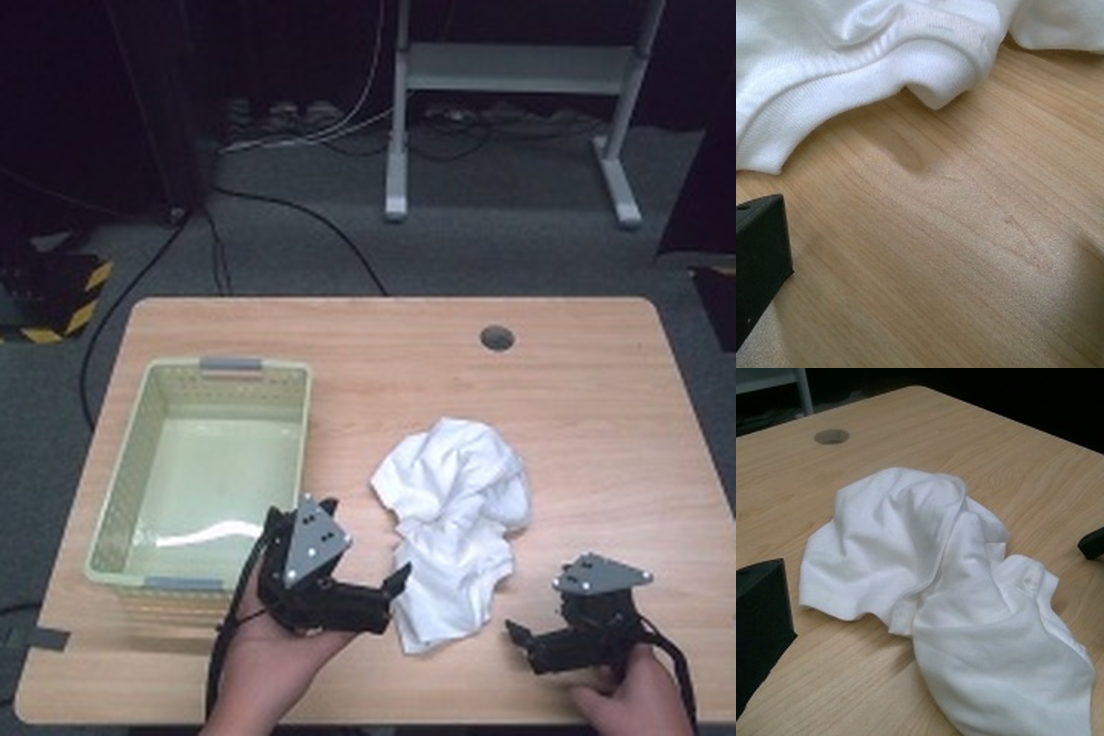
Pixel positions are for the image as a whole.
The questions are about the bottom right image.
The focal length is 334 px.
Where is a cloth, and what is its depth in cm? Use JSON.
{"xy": [954, 598], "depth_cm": 21.3}
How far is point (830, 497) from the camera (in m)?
0.37
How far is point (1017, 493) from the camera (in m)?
0.39
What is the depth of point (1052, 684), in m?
0.20
